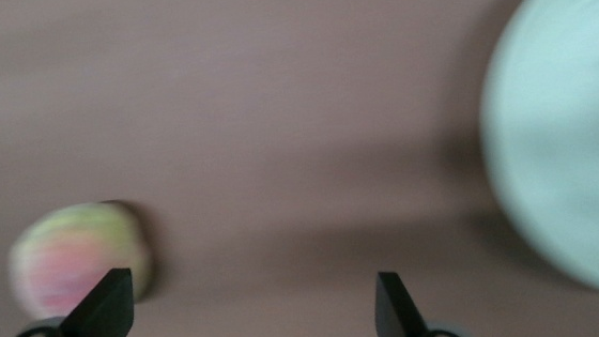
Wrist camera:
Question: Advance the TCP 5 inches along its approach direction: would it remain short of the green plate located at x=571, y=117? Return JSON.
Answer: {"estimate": false}

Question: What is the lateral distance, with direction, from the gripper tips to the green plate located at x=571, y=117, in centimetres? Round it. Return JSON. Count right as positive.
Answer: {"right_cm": 20}

